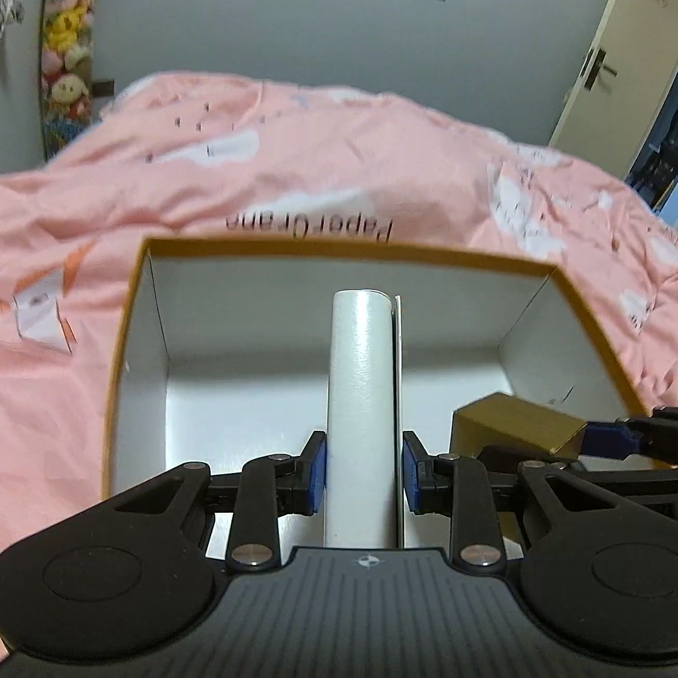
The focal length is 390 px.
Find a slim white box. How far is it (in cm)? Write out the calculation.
Pixel: (360, 396)
Edge pixels: (327, 418), (399, 419)
Size in pixels = sqrt((399 - 327)^2 + (419 - 418)^2) = 72 px
True size: about 2.7 cm
Depth = focal length * true size / size in pixels = 390 * 2.7 / 72 = 14.6 cm
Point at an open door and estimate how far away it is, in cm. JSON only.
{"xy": [625, 87], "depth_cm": 139.9}
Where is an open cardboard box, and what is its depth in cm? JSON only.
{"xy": [344, 249], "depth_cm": 22.9}
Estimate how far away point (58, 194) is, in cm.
27.5
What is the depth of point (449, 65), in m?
1.476
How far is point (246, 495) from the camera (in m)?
0.082
